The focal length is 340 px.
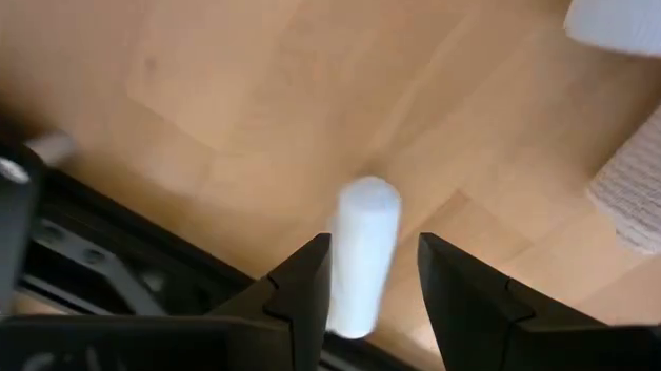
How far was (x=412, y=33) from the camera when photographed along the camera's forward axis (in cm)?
11.2

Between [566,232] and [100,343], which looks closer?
[100,343]

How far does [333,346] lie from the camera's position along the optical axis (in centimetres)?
17.2

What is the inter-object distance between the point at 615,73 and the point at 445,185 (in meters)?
0.067

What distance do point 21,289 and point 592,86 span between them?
245 millimetres

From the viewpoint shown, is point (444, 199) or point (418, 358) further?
point (418, 358)

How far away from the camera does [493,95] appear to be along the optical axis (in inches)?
4.75

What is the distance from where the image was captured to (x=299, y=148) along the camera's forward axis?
13.5 cm

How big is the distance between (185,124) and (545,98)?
13.4 centimetres

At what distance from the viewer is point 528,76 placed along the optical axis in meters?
0.117

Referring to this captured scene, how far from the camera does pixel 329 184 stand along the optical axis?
0.142 metres

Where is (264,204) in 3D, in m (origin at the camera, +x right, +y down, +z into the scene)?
(-0.029, 0.008, 0.149)

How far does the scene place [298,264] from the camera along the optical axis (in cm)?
8.0

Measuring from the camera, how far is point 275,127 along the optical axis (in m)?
0.131

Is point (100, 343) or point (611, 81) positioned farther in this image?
point (611, 81)

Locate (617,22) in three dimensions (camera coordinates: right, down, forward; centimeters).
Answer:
(7.3, -4.1, 8.6)

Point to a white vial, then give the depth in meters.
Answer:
[360,253], 0.133 meters

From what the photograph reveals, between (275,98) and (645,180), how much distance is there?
0.418 ft
